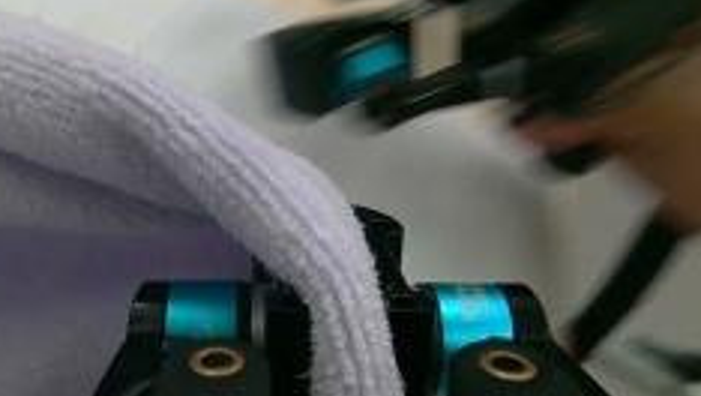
Input: The spot at pixel column 393, row 364 — depth, in centimetres? Roughly is fine. Say it as you would aloud.
Output: Eight centimetres
Input: Give the depth of the spot at pixel column 316, row 253 relative to the camera. (in centimetres) Roughly is fine. Say it as you would aloud.
Output: Eight centimetres
Input: How far is the spot at pixel column 340, row 370 from me, looking through this camera, in centimetres? Roughly is fine. Say it as you would aloud.
Output: Eight centimetres
Input: Can you tell if the spot at pixel column 672, row 70 is closer to the camera than the spot at pixel column 654, row 190?
Output: Yes
